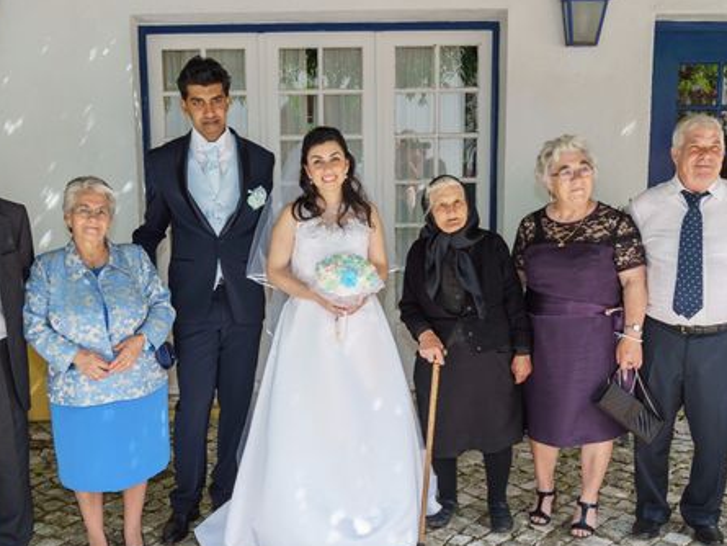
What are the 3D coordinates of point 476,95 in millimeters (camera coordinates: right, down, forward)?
(785, -1231, 6183)

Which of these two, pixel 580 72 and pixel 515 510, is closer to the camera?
pixel 515 510

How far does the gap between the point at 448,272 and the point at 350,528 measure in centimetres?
121

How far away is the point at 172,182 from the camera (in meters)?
4.10

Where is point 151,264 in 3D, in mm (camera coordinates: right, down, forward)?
(-928, -38, 3883)

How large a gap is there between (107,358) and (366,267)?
1150mm

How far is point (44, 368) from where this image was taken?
5212 mm

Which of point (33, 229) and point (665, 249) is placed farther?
point (33, 229)

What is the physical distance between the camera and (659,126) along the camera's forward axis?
20.2ft

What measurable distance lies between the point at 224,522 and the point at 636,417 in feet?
6.33

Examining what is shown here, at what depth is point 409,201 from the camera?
6331 millimetres

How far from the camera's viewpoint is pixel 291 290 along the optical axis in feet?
12.7

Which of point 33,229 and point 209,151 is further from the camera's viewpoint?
point 33,229

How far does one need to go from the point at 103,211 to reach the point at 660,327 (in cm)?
243

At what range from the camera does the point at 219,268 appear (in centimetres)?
407

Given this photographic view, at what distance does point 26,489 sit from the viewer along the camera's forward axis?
384 centimetres

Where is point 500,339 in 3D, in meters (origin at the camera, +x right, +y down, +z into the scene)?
(0.61, 0.29, 3.89)

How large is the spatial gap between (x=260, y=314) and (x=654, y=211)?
1.86 m

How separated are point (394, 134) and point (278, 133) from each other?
809 mm

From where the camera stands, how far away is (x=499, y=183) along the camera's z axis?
6.11 meters

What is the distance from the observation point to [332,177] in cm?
386
